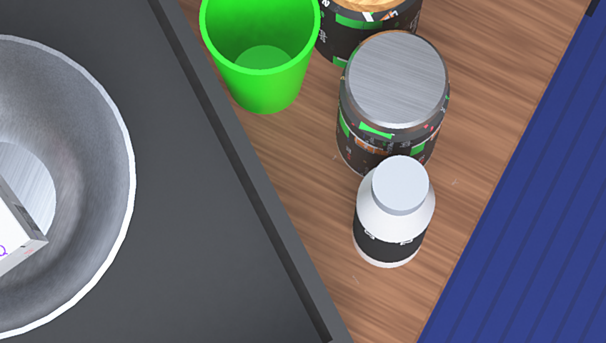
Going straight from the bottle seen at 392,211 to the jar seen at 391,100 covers 6 cm.
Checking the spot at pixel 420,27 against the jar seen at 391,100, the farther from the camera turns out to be the spot at pixel 420,27.
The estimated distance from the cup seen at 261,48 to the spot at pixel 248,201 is 10 cm.
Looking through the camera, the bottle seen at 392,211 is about 76 cm away.
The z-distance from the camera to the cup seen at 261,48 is 91 cm.
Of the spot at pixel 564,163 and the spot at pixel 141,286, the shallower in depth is the spot at pixel 141,286.
